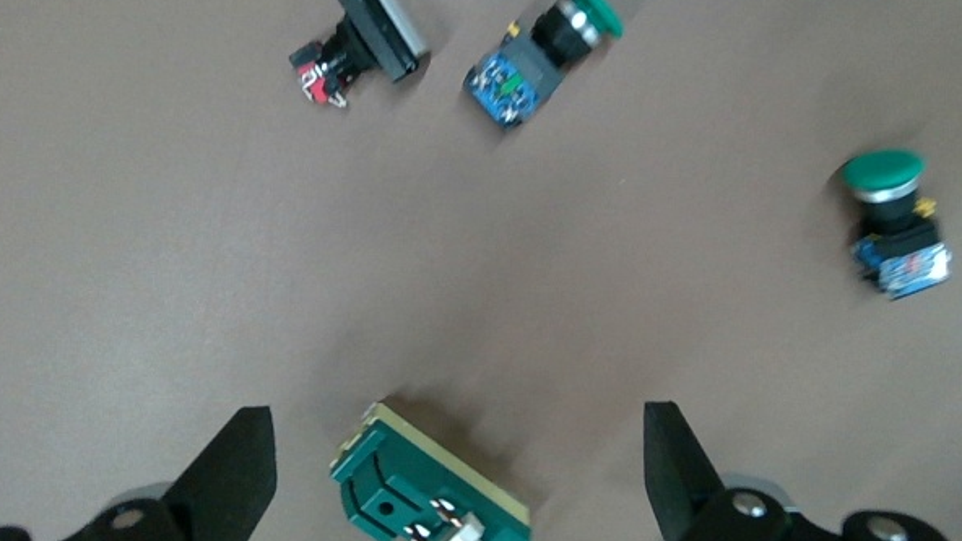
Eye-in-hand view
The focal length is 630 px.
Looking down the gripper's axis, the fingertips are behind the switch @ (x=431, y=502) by 16.9 centimetres.
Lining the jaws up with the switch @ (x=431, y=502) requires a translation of 2.6 centimetres to the left and 13.6 centimetres down.
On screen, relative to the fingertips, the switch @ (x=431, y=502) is lower.
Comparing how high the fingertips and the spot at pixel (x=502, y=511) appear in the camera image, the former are higher.
